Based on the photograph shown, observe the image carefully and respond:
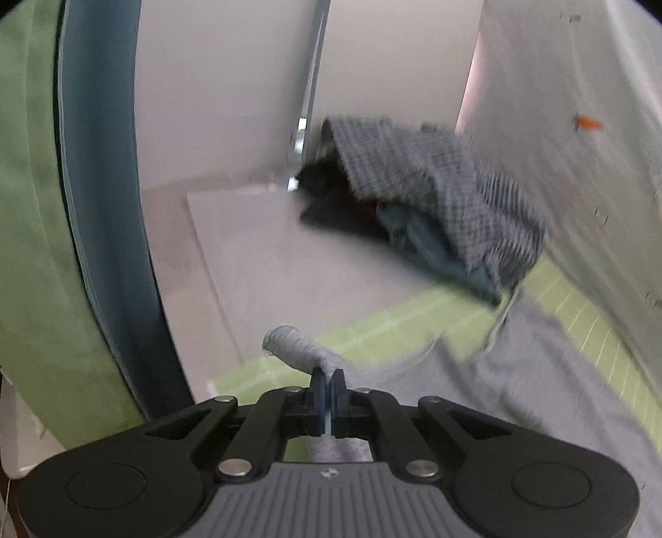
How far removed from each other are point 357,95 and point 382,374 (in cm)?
45.7

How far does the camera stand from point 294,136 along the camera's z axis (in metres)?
0.516

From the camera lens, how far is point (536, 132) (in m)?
0.518

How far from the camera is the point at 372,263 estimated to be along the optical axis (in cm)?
38.4

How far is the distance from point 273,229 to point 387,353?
210 mm

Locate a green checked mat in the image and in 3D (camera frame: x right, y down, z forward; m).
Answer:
(384, 327), at (0.053, 0.058, 0.308)

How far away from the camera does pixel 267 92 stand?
0.465 meters

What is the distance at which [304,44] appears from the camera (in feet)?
1.419

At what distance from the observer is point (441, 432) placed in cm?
7.0

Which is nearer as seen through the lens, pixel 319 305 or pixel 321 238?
pixel 319 305

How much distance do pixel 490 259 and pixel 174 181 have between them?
478mm

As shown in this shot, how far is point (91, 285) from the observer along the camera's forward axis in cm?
20.3

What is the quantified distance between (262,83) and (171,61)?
15.7 cm

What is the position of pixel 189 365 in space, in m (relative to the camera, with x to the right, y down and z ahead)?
(-0.115, 0.076, 0.228)

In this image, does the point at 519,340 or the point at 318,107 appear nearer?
the point at 519,340

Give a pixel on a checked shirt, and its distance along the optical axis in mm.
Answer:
(434, 191), 345 mm

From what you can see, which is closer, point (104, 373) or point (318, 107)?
point (104, 373)

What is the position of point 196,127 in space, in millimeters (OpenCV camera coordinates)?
(-213, -232, 441)

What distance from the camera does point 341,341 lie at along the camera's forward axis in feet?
0.920
